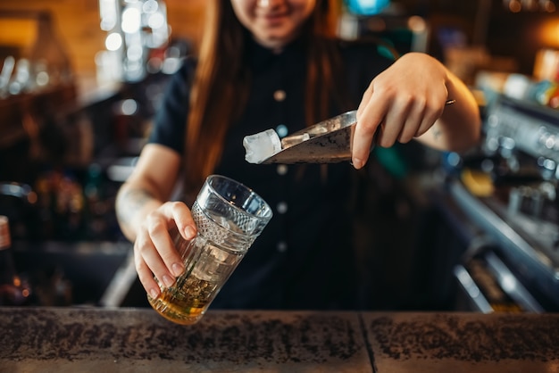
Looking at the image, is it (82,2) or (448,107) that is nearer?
(448,107)

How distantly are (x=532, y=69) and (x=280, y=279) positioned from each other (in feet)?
9.25

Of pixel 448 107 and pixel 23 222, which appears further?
pixel 23 222

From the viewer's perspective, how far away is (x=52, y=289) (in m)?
1.70

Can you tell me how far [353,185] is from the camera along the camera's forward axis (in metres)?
1.55

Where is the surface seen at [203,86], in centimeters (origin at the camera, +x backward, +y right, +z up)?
(-140, -20, 27)

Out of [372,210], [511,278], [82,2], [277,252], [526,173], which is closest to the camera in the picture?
[277,252]

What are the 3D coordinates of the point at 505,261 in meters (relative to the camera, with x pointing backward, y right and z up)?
(-1.95, 0.83, -0.27)

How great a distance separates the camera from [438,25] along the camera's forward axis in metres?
4.77

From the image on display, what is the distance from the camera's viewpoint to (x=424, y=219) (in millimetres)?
3102

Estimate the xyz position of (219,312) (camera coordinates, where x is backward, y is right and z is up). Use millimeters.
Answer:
(-941, -107, -225)

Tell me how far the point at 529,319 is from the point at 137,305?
118 centimetres

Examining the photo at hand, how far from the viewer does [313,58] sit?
1.42m

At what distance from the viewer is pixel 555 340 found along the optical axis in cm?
86

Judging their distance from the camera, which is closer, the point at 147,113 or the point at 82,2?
the point at 147,113

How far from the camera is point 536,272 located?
159 centimetres

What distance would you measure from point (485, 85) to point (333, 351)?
7.89 ft

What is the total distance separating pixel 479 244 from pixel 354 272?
0.73 m

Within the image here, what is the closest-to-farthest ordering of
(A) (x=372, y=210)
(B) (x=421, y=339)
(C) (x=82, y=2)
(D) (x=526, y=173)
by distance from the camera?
(B) (x=421, y=339), (D) (x=526, y=173), (A) (x=372, y=210), (C) (x=82, y=2)

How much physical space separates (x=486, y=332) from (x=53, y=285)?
1394mm

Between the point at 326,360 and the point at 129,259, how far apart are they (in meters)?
1.15

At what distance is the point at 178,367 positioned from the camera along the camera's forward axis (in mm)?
777

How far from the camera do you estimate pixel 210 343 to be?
840 mm
